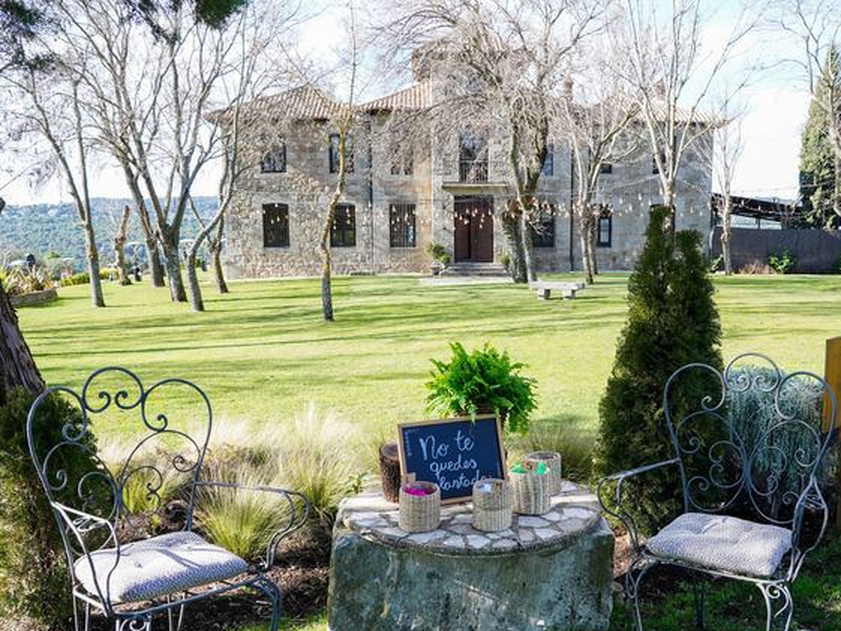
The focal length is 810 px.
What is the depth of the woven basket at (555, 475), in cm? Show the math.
Edges: (530, 452), (559, 493)
Real span ≈ 23.8 cm
Span in pixels = √((559 − 530)² + (493 − 452)²) = 50 px
Depth = focal length × real span ÷ span in pixels = 810 × 23.8 ÷ 50 = 385.6 cm
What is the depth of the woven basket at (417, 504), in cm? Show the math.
Edges: (418, 481), (418, 533)
Real span ≈ 21.6 cm
Span in pixels = 533 − 481 = 52 px
Depth = focal length × real span ÷ span in pixels = 810 × 21.6 ÷ 52 = 336.5 cm
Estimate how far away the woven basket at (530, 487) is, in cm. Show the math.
Edges: (529, 459), (529, 515)
Real span ≈ 25.0 cm
Span in pixels = 515 − 459 = 56 px
Depth = focal length × real span ÷ span in pixels = 810 × 25.0 ÷ 56 = 361.6 cm
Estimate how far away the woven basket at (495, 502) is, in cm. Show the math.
Edges: (492, 478), (492, 532)
Real span ≈ 22.7 cm
Span in pixels = 532 − 478 = 54 px
Depth = focal length × real span ÷ span in pixels = 810 × 22.7 ÷ 54 = 340.5 cm
